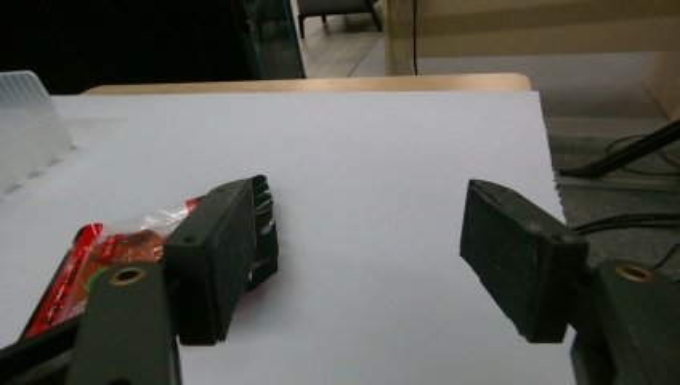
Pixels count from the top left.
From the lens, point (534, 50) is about 1327 mm away.
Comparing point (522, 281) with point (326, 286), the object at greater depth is point (326, 286).
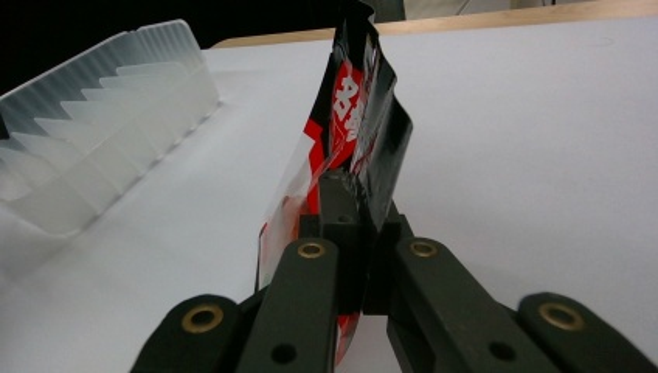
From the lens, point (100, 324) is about 204 mm away.
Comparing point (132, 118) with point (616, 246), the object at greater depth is point (132, 118).
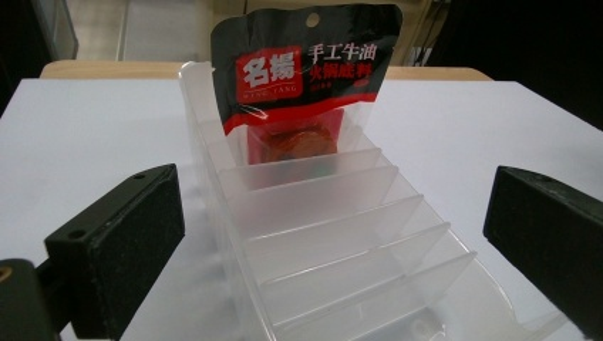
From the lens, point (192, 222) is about 233 mm away.
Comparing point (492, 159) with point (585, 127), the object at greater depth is point (585, 127).
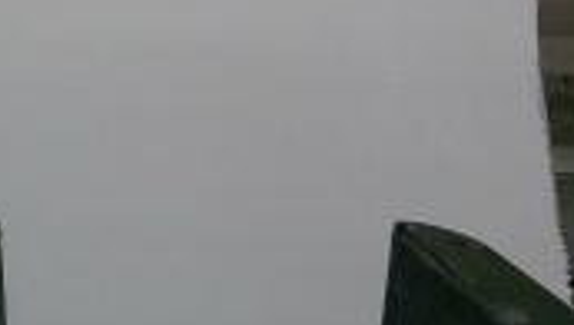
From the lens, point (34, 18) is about 374 mm away.
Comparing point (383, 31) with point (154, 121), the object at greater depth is point (383, 31).
